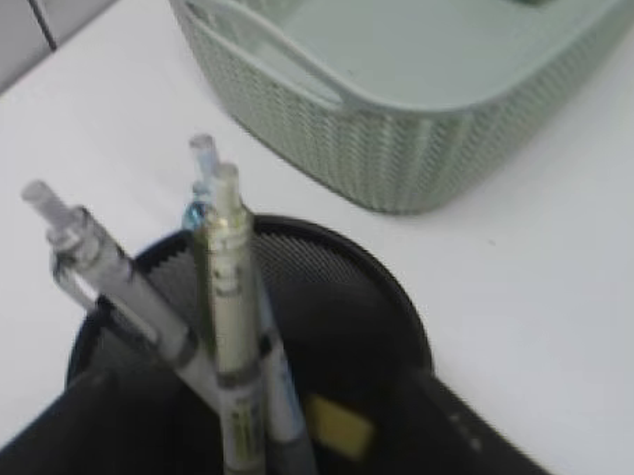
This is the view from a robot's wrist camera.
Question: To line the hand up with the green basket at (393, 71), how far left or right, and how far up or down? Answer in a sentence.
Answer: Aligning the claw with the green basket in the gripper's own frame takes 0.069 meters right and 0.030 meters up.

Question: Tell me how much farther the gripper must advance to line up with the green basket. Answer in a sentence.
Answer: Depth-wise, along the approach, the green basket lies in front of the fingers by 0.236 meters.

